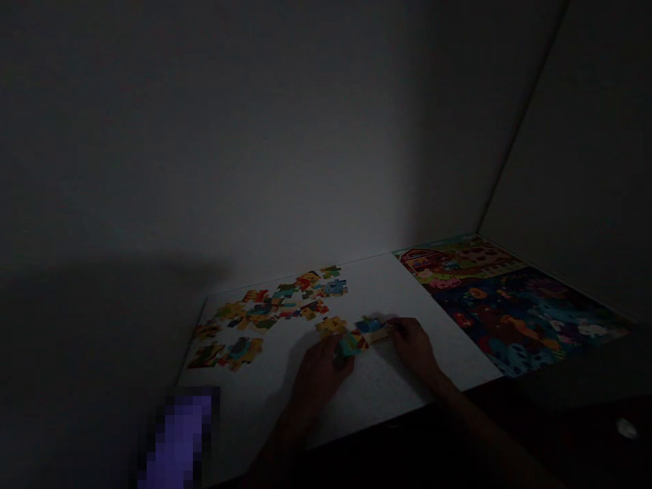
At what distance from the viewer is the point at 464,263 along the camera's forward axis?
56.8 centimetres

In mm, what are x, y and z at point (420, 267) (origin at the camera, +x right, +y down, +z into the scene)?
(282, 89, 592)

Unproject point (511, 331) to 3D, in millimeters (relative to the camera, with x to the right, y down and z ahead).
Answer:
(376, 237, 378)

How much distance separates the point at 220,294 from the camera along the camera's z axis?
2.229ft

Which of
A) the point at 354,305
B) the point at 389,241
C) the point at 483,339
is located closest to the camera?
the point at 483,339

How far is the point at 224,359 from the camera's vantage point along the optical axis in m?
0.48

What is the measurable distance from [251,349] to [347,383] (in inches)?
9.05

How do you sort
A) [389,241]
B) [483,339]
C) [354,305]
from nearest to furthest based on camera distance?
[483,339] < [354,305] < [389,241]

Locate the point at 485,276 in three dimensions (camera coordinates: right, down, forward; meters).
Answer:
(0.428, 0.115, 0.511)

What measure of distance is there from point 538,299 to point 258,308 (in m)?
0.69

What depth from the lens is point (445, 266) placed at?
1.878ft

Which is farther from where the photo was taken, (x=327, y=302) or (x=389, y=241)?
(x=389, y=241)

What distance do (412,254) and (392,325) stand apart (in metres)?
0.32

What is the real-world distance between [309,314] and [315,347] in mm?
131

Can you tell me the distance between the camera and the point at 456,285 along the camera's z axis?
507mm

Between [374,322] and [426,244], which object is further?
[426,244]

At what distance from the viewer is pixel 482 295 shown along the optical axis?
0.47 meters

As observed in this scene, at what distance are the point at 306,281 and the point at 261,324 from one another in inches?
7.09

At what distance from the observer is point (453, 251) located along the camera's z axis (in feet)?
2.08

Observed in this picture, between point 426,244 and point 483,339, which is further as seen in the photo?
point 426,244

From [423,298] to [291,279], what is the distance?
38.5cm

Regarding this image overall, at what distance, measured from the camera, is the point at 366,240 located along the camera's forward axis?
0.66 m

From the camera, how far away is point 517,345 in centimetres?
35.4
